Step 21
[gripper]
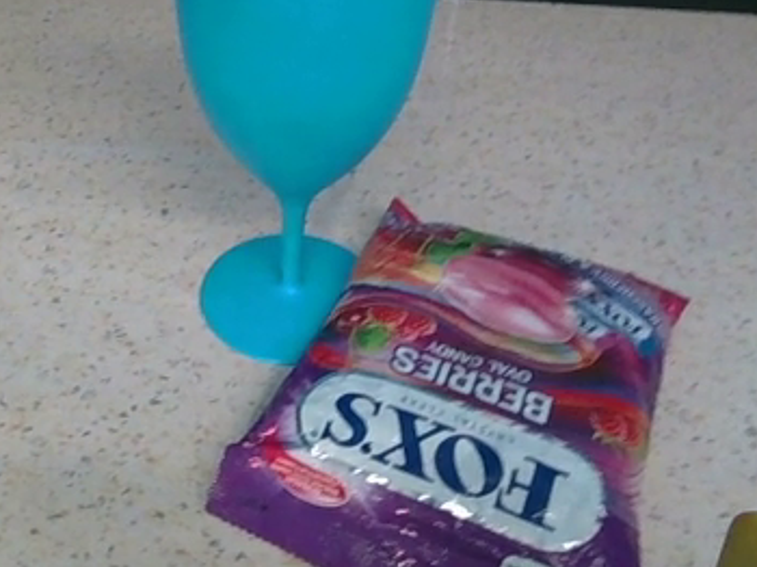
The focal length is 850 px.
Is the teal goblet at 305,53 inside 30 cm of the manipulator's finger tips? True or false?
True.
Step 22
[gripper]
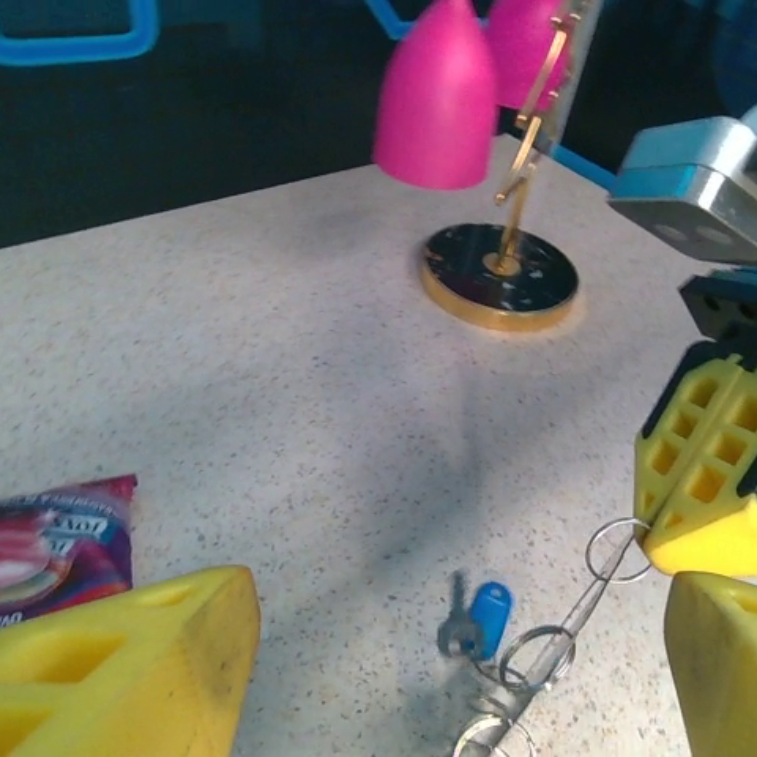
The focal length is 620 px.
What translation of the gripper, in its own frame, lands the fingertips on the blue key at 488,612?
Right 2 cm; down 20 cm; forward 18 cm.
